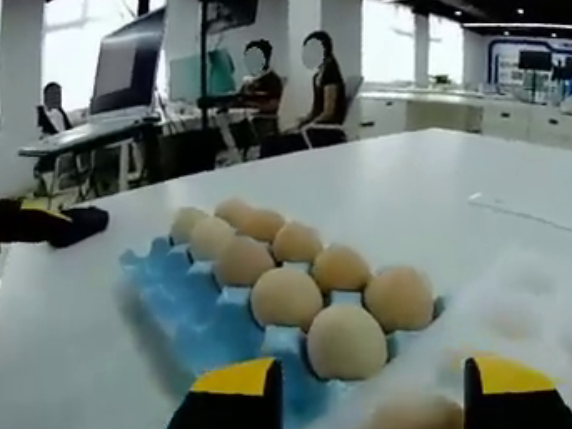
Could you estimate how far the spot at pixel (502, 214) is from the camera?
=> 38.3 cm
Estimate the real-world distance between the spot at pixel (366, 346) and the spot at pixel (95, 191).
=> 238.5 cm
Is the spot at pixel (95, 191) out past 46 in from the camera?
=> Yes
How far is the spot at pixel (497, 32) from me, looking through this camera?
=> 492.1 cm
